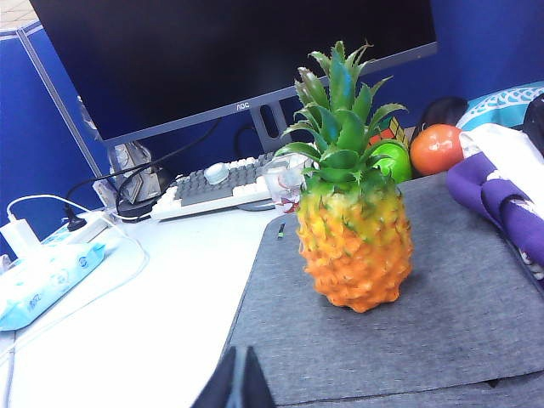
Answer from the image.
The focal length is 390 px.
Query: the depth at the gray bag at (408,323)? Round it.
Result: 13 inches
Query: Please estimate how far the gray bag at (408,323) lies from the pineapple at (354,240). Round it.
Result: 3 inches
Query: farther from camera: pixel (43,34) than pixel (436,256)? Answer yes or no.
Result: Yes
